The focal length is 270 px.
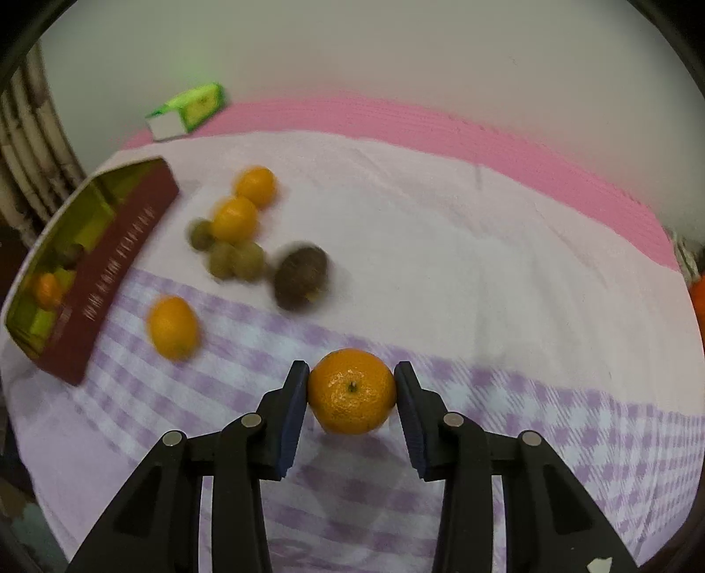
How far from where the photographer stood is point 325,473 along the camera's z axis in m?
0.12

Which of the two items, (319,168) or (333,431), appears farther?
(319,168)

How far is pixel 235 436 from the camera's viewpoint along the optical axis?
0.223 feet

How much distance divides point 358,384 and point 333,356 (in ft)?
0.05

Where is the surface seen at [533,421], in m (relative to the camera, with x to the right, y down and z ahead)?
(0.109, 0.073, 0.123)

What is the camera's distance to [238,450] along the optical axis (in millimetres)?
63

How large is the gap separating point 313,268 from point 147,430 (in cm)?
14.8

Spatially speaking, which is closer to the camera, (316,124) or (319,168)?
(319,168)

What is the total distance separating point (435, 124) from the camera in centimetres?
31.8

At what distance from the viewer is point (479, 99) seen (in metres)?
0.30

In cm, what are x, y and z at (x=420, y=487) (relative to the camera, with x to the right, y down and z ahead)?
(3.6, 9.7, 11.3)

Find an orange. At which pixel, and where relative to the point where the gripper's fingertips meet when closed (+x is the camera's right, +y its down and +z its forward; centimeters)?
[351,391], offset (-0.1, -0.2, -3.1)

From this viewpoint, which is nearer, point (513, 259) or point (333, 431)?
point (333, 431)

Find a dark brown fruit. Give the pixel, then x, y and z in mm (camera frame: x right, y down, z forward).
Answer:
[302, 276], at (-26, -13, 146)

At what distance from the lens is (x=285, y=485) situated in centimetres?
11.3

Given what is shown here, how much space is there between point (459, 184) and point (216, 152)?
0.971 ft

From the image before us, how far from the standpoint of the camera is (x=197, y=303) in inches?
6.60

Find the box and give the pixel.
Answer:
(110, 260)

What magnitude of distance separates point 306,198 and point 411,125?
21.1cm

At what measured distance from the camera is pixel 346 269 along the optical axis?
0.599 feet
